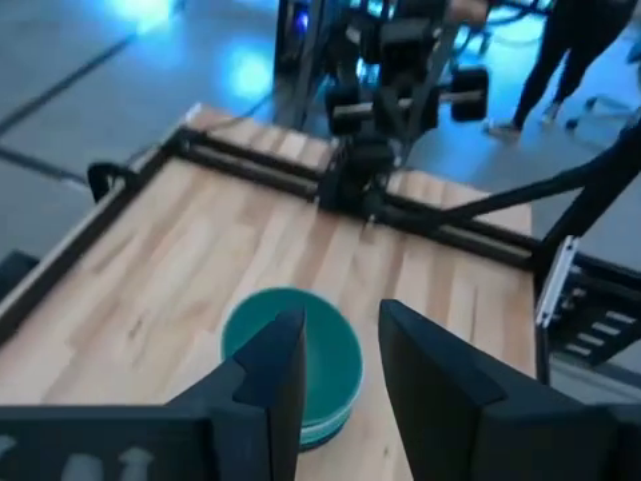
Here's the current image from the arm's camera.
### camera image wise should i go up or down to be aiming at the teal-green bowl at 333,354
Down.

